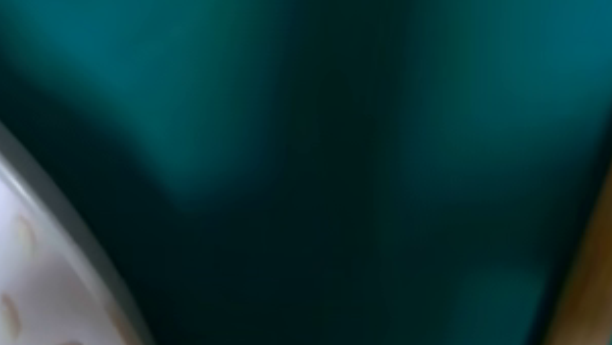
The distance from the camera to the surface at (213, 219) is 3in.
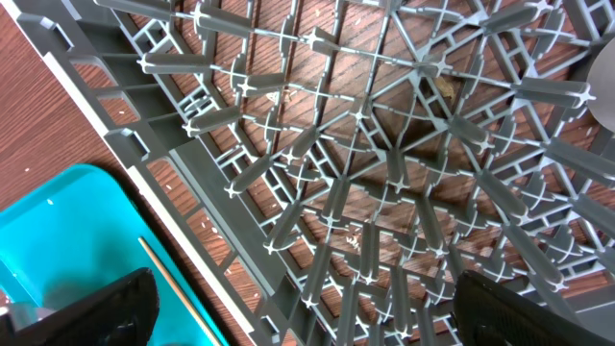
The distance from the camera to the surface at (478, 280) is 3in.
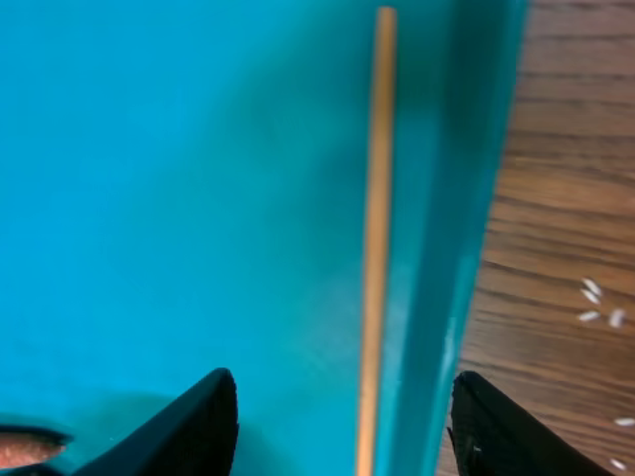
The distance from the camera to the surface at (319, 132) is 5in.
